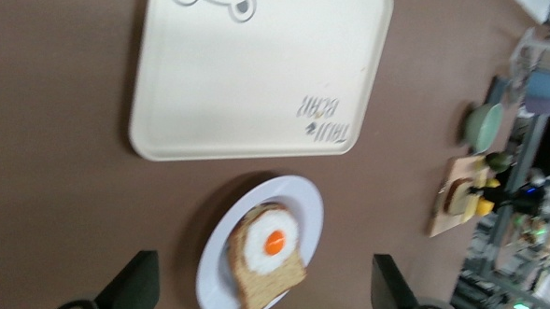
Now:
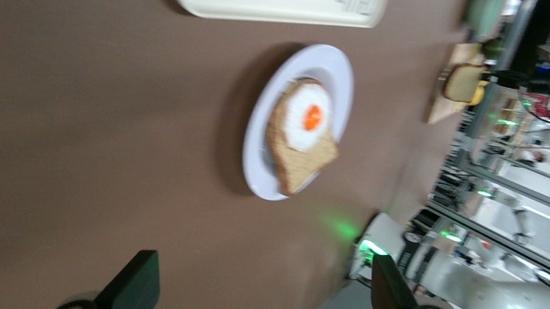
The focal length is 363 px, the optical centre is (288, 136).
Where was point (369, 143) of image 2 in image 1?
[356, 258]
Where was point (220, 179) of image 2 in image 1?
[176, 300]
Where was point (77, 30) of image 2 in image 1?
[36, 178]
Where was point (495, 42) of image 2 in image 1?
[501, 156]
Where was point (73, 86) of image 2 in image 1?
[26, 223]
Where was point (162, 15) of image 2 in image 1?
[121, 160]
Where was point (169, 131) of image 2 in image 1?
[121, 257]
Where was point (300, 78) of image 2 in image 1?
[264, 205]
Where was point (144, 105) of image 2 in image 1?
[96, 235]
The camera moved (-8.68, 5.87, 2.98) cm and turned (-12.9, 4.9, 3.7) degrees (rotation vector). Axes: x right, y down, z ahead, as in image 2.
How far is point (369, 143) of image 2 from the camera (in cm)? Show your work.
Same point in image 1: (356, 258)
Lens distortion: small
Without the rotation = (356, 258) rotated by (12.9, -4.9, -3.7) degrees = (327, 168)
Parallax in x = 327 - 369 = -42 px
Pixels from centre = 327 - 288 = 39 px
Depth = (focal length · move right - pixels from centre · move ahead) / parallax = (363 · (-8.68) - 39 · 2.98) / (-42) = (-3150.84 - 116.22) / (-42) = -3267.06 / (-42) = 77.8 cm
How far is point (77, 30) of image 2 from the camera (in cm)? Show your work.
Same point in image 1: (36, 178)
Lens distortion: small
Without the rotation = (36, 178) rotated by (12.9, -4.9, -3.7) degrees = (-10, 114)
Parallax in x = -10 - 77 = -87 px
Pixels from centre = -10 - 288 = -298 px
Depth = (focal length · move right - pixels from centre · move ahead) / parallax = (363 · (-8.68) - (-298) · 2.98) / (-87) = (-3150.84 - (-888.04)) / (-87) = -2262.8 / (-87) = 26.0 cm
